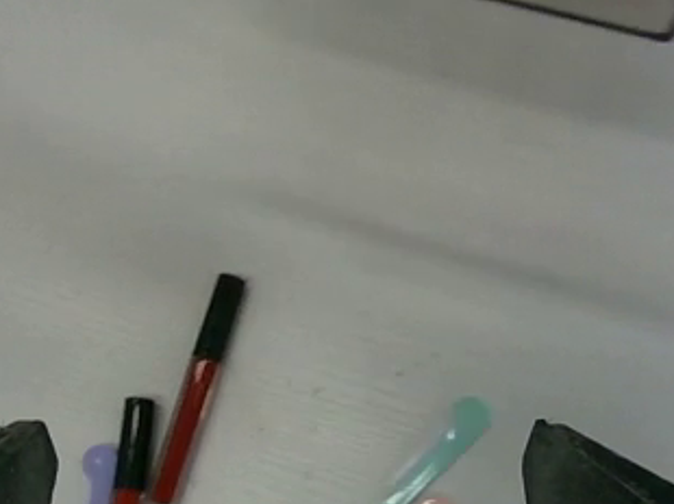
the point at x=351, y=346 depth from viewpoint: 36.4 cm
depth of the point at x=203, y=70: 40.9 cm
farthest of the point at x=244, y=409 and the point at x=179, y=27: the point at x=179, y=27
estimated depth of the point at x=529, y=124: 39.5 cm
